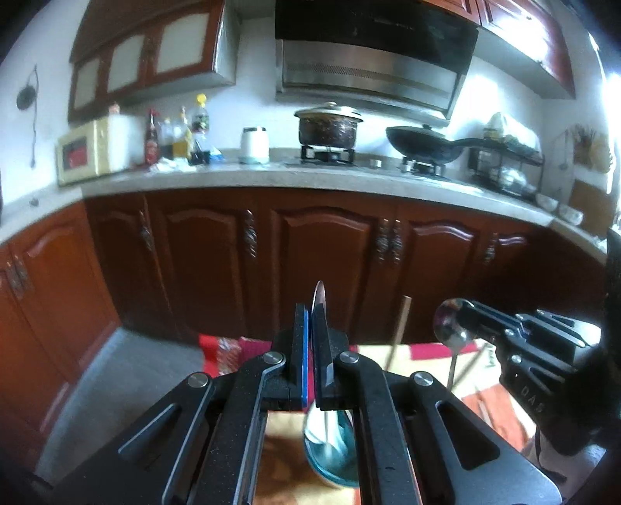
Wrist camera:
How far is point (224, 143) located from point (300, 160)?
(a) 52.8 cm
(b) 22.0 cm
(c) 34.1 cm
(a)
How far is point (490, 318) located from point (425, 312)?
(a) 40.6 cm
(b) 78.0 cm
(b)
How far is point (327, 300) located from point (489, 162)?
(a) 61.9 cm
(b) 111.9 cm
(b)
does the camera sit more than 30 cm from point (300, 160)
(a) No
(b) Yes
(b)
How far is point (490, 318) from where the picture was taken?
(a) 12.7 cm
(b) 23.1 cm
(a)
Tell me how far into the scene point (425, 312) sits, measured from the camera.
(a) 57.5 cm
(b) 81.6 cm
(b)
